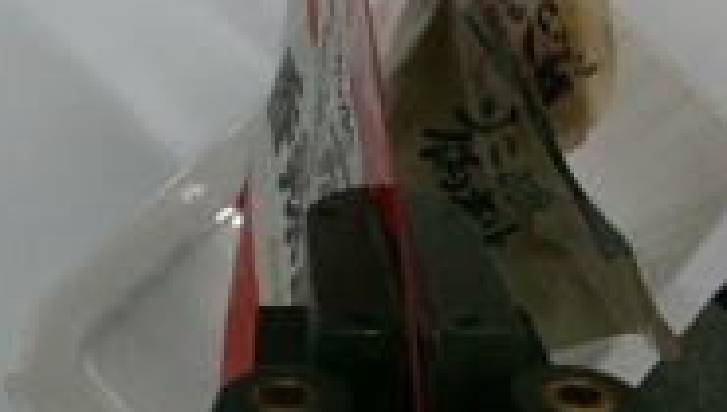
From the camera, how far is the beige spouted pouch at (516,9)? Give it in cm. 28.7 cm
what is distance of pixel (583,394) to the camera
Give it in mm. 77 mm
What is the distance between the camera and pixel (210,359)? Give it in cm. 34.1 cm
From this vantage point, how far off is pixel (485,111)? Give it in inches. 10.6 in
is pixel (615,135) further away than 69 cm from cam nope
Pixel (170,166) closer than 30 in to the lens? yep
